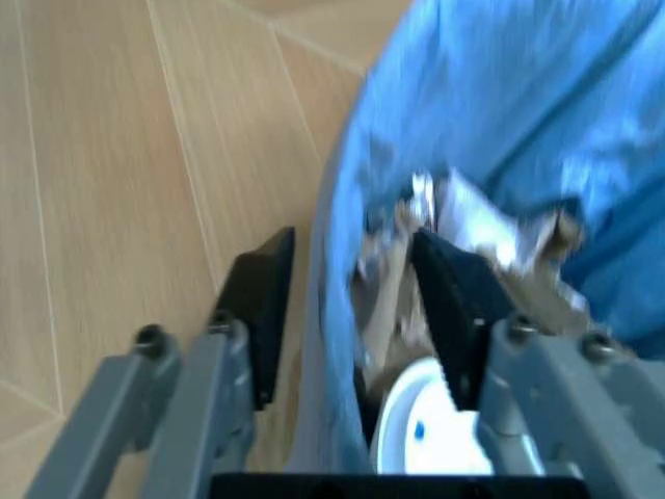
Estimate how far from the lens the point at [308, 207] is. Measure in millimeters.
375 mm
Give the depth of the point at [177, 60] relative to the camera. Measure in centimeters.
41.9 cm
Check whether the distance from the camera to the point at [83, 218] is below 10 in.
no
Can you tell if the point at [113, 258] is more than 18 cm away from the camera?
yes
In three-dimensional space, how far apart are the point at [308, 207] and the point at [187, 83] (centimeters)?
19.2 cm
